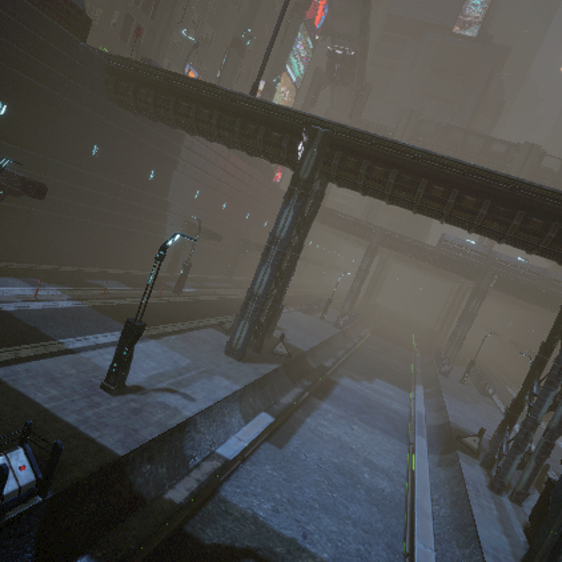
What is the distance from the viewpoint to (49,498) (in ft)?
28.1

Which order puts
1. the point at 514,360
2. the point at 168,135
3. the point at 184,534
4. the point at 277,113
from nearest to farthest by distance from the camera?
the point at 184,534, the point at 277,113, the point at 168,135, the point at 514,360

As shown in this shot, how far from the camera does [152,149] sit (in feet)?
96.6

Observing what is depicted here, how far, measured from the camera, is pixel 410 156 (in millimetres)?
18704

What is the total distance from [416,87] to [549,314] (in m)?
44.1

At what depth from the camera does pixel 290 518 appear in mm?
12687

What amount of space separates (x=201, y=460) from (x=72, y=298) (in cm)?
1236

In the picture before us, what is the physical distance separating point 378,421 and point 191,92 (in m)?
20.5

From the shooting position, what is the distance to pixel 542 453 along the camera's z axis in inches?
687

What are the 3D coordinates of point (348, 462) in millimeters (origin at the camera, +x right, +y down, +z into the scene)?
(2846, 7752, 17830)

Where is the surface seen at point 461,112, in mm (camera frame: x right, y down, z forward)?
(30585, -28473, 74519)

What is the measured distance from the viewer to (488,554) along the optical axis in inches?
512

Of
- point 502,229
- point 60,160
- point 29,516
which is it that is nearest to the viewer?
point 29,516

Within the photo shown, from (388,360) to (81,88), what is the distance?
35.4 m

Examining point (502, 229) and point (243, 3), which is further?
point (243, 3)

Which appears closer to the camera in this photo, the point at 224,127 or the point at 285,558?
the point at 285,558

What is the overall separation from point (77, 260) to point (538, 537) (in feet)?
88.9

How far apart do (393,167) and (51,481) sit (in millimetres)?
17068

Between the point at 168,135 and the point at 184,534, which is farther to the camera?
the point at 168,135

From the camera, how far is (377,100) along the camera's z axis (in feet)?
269

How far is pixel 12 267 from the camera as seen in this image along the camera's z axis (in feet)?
72.5

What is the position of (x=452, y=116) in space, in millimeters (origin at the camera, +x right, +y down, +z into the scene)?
(27850, -26692, 71500)

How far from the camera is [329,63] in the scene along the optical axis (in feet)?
188
